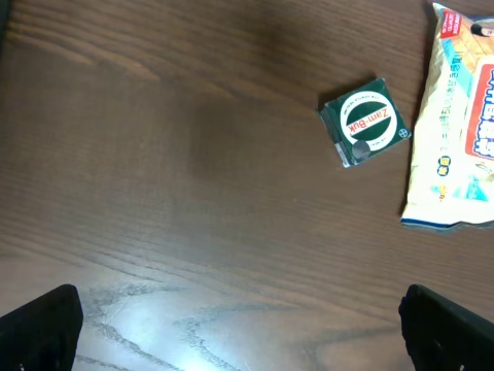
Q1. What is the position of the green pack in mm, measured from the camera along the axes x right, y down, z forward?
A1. [114, -62, 305]

